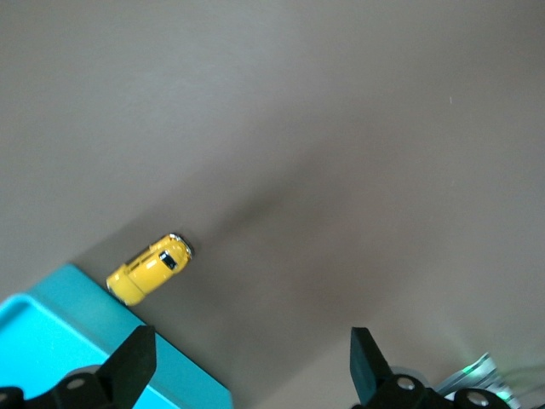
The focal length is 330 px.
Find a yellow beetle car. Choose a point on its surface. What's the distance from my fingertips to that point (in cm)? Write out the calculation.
Where the fingertips would meet: at (254, 333), depth ≈ 16.4 cm
Yellow beetle car: at (169, 255), depth ≈ 39.3 cm
Ahead = object depth - fingertip depth = 39.3 - 16.4 = 22.9 cm
Right of the fingertips ≈ -11.6 cm
Down from the fingertips ≈ -0.6 cm
Distance = √(ahead² + right² + down²) = √(22.9² + (-11.6)² + (-0.6)²) = 25.7 cm
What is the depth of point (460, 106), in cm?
44.0
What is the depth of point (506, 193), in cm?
48.7
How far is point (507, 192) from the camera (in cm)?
48.7
